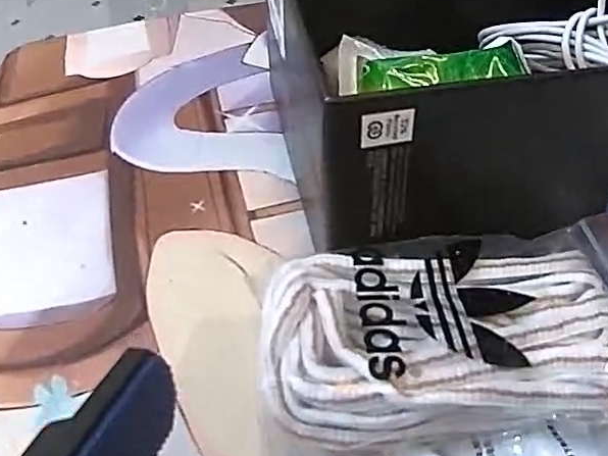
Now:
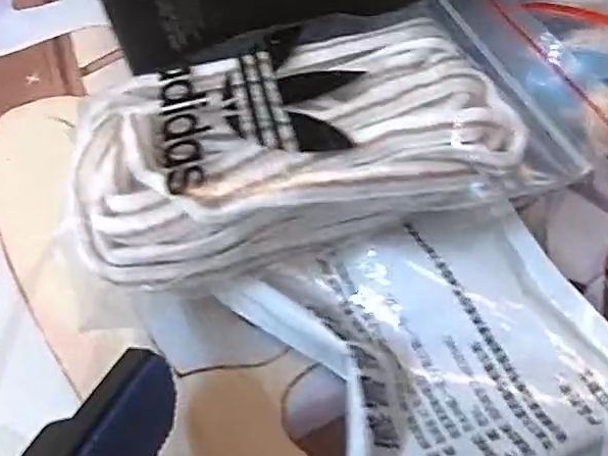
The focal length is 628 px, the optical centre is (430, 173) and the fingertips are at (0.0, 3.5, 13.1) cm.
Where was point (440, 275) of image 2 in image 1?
out of view
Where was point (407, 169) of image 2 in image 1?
[562, 389]
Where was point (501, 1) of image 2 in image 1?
out of view
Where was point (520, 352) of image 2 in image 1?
out of view
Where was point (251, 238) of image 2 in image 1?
[429, 421]
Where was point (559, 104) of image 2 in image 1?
out of view
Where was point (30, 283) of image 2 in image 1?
[191, 407]
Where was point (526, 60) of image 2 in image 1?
out of view
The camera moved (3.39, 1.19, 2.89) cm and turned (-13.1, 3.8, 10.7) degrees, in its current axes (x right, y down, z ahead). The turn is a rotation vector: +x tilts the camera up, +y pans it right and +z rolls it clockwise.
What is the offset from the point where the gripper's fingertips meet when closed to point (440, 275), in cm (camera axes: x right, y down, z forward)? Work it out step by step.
Match in image 1: out of view, so can't triangulate
Depth by eye ≈ 12.3 cm
Right of the camera = (x - centre x) · depth / focal length = (440 - 430) · 12.3 / 628 = 0.2 cm
Down from the camera = (y - centre y) · depth / focal length = (275 - 173) · 12.3 / 628 = 2.0 cm
From the fingertips = (right, down, depth) - fingertips = (0.2, 2.0, 12.3) - (0.0, 3.5, 13.1) = (0.2, -1.5, -0.8) cm
Between the fingers? maybe
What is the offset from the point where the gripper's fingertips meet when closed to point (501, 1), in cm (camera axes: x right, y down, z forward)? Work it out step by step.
Match in image 1: out of view, so can't triangulate
Depth by eye ≈ 15.8 cm
Right of the camera ≈ 1.9 cm
Down from the camera ≈ -4.5 cm
From the fingertips = (right, down, depth) - fingertips = (1.9, -4.5, 15.8) - (0.0, 3.5, 13.1) = (1.9, -8.0, 2.7) cm
Between the fingers? no
